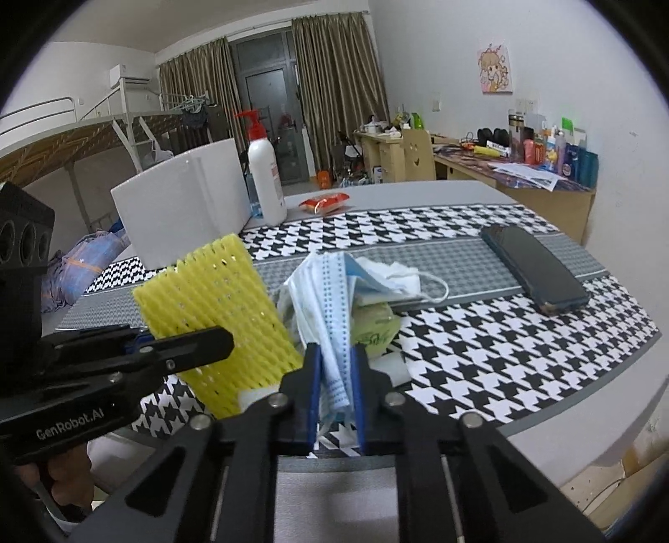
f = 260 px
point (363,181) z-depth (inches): 94.4
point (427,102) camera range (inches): 71.2
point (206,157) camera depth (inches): 11.5
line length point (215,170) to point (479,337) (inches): 15.2
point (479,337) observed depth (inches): 6.9
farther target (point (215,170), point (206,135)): point (206,135)
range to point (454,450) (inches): 2.4
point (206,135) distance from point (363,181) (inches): 102.1
